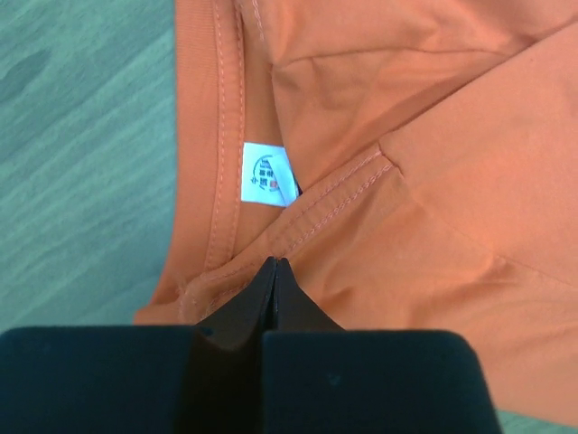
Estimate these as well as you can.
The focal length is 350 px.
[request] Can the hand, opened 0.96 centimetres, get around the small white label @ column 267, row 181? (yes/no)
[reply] No.
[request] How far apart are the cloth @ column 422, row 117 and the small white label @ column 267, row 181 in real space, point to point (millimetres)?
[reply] About 72 millimetres, straight-line.
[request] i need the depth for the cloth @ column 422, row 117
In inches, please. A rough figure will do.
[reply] Looks like 6 inches.
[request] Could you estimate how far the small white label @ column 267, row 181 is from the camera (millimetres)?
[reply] Approximately 157 millimetres.
